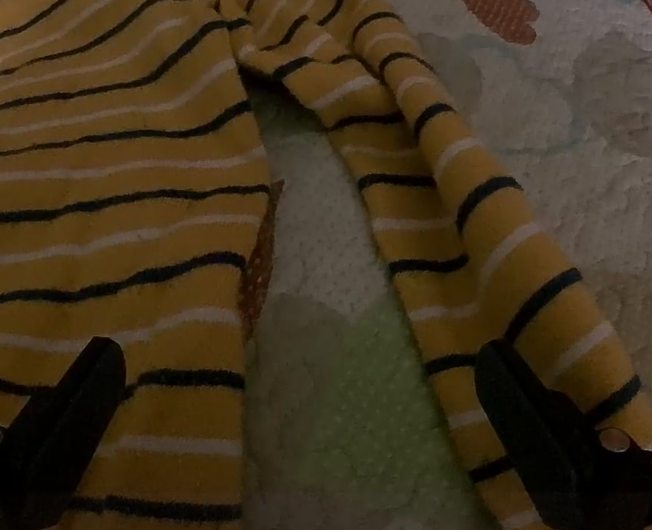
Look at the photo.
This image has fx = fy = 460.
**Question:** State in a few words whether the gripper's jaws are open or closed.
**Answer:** Open, spread wide apart

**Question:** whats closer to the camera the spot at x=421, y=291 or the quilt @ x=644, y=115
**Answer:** The spot at x=421, y=291

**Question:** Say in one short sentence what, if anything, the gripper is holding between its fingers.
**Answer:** The gripper isn't holding anything between its fingers.

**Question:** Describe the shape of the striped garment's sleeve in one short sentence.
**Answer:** The sleeve is long and narrow, like a tube.

